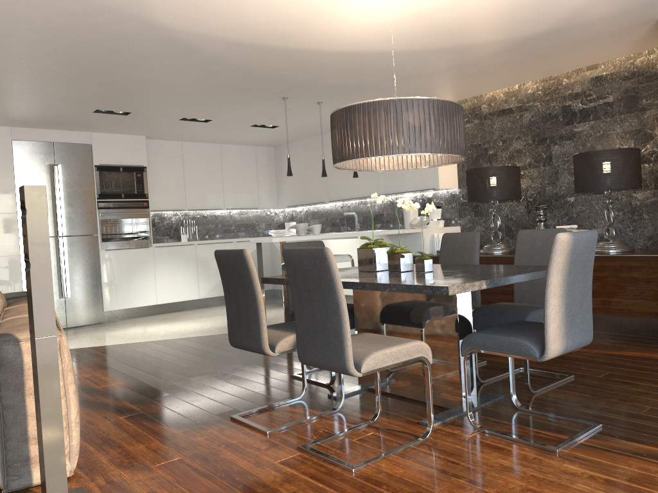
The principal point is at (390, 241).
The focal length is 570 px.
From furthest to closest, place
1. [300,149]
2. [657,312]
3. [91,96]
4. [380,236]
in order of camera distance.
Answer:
[300,149] → [380,236] → [91,96] → [657,312]

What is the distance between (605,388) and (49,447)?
2.85m

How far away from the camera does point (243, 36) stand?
164 inches

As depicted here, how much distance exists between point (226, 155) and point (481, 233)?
4.41m

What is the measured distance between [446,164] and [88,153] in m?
5.70

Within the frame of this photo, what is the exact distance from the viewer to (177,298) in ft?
26.5

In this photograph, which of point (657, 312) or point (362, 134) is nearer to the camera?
point (362, 134)

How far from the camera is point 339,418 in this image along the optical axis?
310cm

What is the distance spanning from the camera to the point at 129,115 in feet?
21.5

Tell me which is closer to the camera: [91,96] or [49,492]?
[49,492]

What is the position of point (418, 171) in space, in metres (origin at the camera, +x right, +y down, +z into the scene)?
(0.34, -0.87, 7.07)

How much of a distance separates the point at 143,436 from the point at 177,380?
1.17 meters

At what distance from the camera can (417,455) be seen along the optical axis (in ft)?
8.34

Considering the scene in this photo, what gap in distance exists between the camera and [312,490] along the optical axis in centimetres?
226

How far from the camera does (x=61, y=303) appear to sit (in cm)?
707

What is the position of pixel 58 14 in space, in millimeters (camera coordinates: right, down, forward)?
(-2105, -1434, 3576)

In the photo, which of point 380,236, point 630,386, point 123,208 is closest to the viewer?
point 630,386

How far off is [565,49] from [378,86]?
6.25ft

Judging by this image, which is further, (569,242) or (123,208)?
(123,208)

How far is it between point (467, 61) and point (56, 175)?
17.6 feet

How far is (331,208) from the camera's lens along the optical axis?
8959mm

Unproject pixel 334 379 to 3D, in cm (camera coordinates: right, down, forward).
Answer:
(-37, 92, 372)

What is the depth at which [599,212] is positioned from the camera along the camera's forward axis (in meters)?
5.72
